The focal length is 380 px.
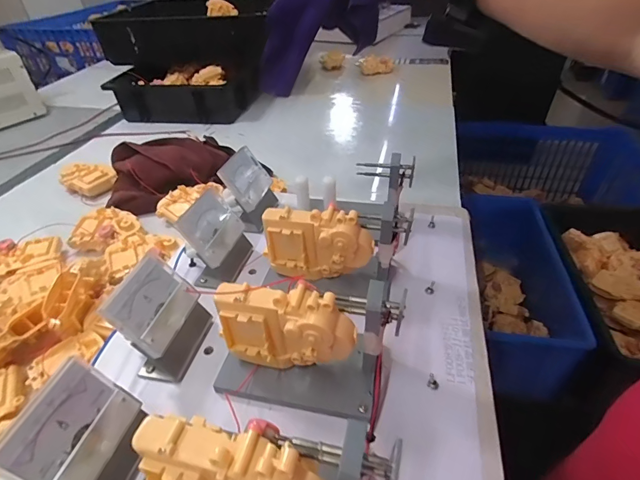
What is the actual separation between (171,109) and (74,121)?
30.1 cm

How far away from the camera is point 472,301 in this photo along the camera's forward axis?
0.350 m

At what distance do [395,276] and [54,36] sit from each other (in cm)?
183.3

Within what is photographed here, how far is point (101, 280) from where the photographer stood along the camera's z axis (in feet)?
1.427

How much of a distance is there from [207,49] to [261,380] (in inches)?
35.36

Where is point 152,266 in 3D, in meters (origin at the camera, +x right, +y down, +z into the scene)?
(-0.135, 0.021, 0.304)

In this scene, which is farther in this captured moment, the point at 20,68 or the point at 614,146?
the point at 614,146

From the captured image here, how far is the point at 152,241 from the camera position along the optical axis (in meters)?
0.507

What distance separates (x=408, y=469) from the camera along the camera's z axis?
0.245 meters

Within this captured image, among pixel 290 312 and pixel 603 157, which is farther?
pixel 603 157

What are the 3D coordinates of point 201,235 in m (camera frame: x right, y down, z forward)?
(-0.111, -0.005, 0.353)

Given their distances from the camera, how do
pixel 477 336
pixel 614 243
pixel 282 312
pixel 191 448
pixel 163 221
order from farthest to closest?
pixel 614 243 > pixel 163 221 > pixel 477 336 > pixel 282 312 > pixel 191 448

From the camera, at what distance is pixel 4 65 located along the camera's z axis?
2.856 ft

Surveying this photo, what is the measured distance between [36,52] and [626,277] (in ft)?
7.258

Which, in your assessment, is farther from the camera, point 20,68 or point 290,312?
point 20,68

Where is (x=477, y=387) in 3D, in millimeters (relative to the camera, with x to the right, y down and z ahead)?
(118, 111, 285)

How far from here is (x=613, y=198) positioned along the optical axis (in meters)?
1.617

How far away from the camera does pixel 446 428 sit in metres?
0.264

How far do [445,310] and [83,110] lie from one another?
3.486ft

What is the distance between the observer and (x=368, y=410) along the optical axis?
267 millimetres

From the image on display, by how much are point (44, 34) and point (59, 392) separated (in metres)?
1.859

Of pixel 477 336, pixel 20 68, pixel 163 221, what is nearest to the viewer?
pixel 477 336

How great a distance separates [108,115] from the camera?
3.088ft
